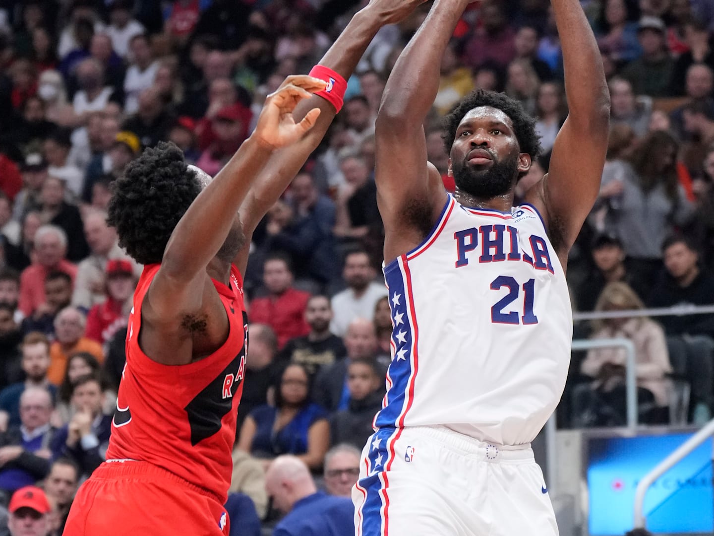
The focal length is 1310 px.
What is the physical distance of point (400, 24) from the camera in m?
13.8

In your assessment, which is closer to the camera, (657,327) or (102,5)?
(657,327)

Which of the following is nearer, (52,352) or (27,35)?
(52,352)

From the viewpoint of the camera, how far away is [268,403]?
9819 mm

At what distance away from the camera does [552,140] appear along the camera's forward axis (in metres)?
11.3

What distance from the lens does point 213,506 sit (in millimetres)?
4243

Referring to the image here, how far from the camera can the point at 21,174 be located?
48.8 ft

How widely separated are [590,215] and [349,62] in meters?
5.99

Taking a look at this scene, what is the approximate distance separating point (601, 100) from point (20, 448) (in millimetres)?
6126

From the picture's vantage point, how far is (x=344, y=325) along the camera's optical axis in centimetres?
1057

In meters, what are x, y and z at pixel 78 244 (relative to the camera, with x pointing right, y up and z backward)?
(-2.74, 0.23, -12.81)

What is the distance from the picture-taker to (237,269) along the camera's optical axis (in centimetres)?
457

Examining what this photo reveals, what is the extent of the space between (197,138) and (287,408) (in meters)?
5.06

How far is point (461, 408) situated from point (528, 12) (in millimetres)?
9740

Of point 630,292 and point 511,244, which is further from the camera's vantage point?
point 630,292

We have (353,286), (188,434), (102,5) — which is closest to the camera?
(188,434)

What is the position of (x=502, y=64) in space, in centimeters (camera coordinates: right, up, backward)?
(144, 201, -1295)

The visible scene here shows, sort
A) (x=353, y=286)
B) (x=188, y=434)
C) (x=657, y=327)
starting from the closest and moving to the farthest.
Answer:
(x=188, y=434) → (x=657, y=327) → (x=353, y=286)

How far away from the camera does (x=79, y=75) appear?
15.7 m

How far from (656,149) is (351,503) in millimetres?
4717

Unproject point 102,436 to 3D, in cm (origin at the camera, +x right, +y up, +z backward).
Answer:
(-183, -121, -935)

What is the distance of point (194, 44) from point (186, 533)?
38.6 ft

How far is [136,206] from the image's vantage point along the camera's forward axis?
4220 mm
